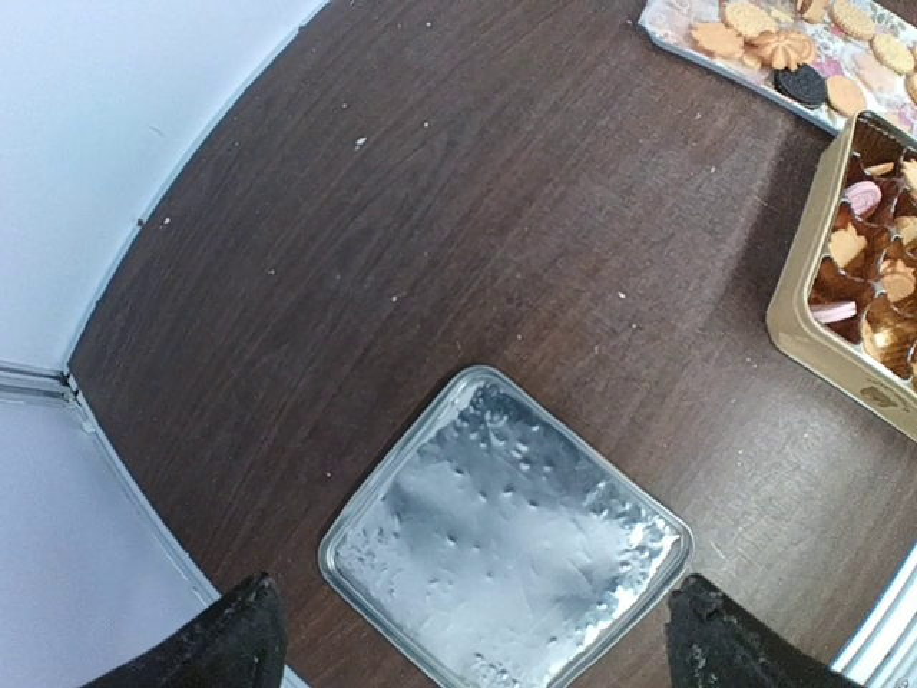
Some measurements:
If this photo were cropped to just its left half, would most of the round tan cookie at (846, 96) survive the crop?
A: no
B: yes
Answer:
A
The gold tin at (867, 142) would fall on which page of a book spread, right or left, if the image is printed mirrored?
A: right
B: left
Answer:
B
